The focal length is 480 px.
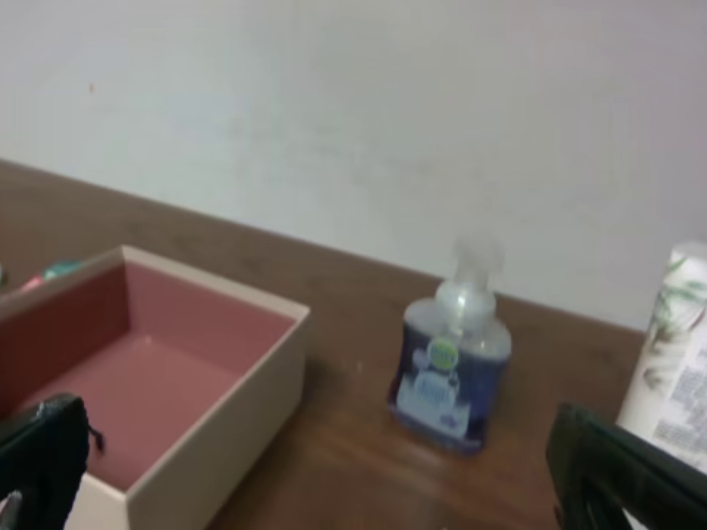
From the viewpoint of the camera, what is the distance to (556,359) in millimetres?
519

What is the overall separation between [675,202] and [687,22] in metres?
0.169

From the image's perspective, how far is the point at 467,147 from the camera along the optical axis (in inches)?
22.39

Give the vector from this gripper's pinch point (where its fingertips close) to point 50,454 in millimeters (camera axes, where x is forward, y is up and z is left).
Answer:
(-16, 1, 44)

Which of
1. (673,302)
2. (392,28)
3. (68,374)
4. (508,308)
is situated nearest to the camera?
(673,302)

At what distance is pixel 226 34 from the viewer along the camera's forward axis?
623mm

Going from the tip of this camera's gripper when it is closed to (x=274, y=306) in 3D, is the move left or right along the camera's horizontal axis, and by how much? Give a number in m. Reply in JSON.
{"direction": "left", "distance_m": 0.054}

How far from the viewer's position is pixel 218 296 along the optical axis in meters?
0.387

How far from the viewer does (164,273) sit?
39.9 centimetres

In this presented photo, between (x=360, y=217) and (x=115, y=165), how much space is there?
44.5 centimetres

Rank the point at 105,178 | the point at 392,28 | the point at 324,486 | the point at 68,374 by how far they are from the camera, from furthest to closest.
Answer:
the point at 105,178, the point at 392,28, the point at 68,374, the point at 324,486

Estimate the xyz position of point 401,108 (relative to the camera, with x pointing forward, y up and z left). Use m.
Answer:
(0.579, 0.188, -0.056)

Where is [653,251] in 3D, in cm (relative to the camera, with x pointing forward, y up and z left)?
(54.0, 1.5, -32.1)

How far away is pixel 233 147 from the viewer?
26.90 inches

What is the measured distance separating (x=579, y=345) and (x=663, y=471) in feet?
1.736

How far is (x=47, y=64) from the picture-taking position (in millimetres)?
754

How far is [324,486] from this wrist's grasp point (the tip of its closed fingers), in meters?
0.267

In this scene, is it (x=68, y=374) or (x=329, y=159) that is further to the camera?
(x=329, y=159)

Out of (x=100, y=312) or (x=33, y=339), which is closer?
(x=33, y=339)

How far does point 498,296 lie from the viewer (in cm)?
63.1

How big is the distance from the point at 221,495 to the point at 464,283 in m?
0.213

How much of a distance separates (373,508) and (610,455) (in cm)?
28.1

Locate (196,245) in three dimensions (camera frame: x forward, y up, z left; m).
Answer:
(0.648, 0.028, 0.218)

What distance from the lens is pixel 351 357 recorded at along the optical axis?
47.1 centimetres

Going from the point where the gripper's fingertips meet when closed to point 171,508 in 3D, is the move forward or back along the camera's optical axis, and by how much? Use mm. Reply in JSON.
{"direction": "forward", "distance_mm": 143}

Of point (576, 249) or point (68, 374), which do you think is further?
point (576, 249)

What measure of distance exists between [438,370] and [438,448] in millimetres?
73
